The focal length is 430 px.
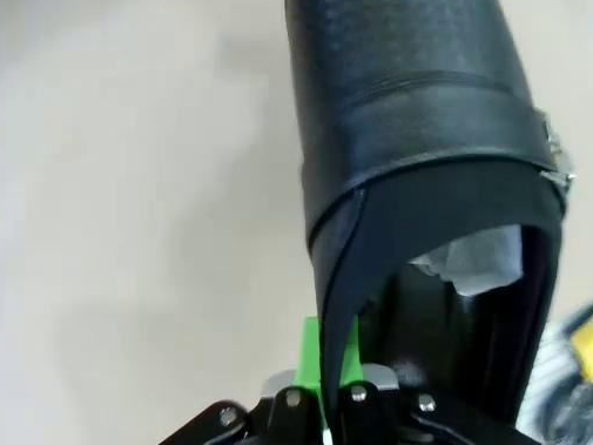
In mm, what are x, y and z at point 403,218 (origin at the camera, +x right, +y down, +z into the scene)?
(22, -1, 87)

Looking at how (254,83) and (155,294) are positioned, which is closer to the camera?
(254,83)

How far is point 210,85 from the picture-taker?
24.5 cm

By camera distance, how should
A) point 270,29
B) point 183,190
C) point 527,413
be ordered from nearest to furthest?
1. point 270,29
2. point 183,190
3. point 527,413

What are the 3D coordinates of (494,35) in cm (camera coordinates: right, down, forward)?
(5.2, -5.0, 9.8)

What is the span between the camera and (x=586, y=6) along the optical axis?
0.241 metres

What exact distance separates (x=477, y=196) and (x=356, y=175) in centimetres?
2.7

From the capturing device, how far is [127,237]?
27.1 centimetres

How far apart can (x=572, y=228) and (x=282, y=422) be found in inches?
12.29

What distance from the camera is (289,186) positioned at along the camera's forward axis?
0.884ft

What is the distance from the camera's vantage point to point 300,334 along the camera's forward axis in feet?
0.995

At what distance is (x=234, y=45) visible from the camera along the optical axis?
0.783 feet

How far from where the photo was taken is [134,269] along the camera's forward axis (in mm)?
278

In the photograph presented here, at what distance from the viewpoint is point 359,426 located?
0.289ft

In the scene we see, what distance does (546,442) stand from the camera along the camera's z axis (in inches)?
20.54

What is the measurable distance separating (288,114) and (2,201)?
210 mm

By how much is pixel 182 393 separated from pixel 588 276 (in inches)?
14.26

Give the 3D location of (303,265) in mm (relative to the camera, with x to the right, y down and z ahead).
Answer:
(5, 29, 287)

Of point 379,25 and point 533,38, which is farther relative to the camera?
point 533,38

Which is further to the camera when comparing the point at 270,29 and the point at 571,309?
the point at 571,309

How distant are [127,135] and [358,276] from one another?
0.210m

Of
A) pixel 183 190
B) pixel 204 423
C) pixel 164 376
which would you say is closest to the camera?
pixel 204 423

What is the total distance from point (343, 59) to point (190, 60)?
16.6cm
